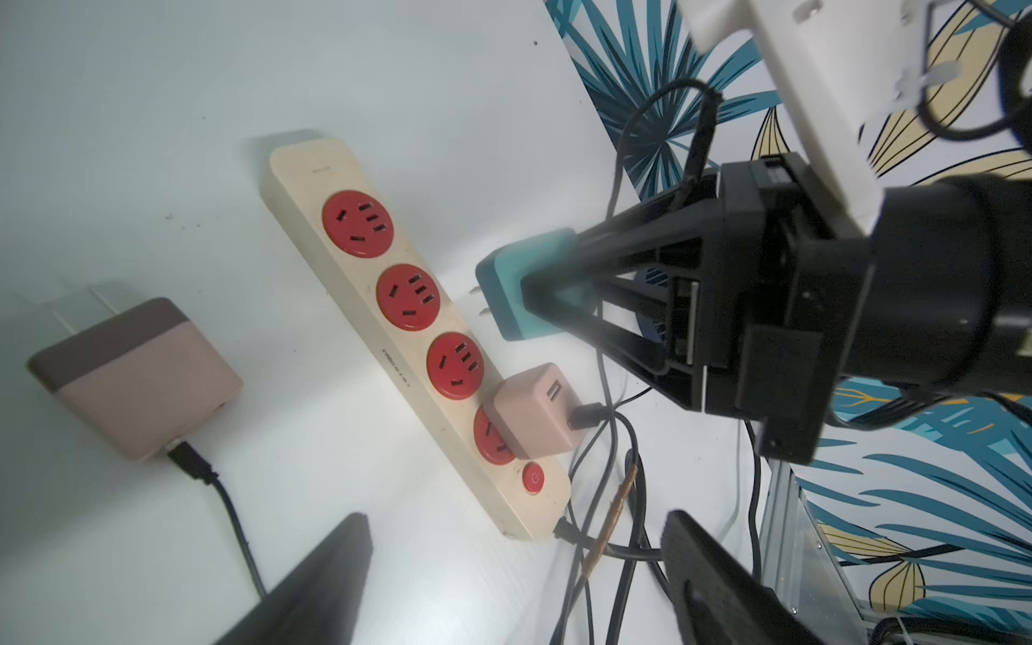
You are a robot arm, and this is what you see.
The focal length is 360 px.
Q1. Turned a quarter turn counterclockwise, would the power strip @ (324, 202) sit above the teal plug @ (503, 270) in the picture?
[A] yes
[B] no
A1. [B]

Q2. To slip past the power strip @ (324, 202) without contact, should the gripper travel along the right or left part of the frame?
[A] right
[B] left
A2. [A]

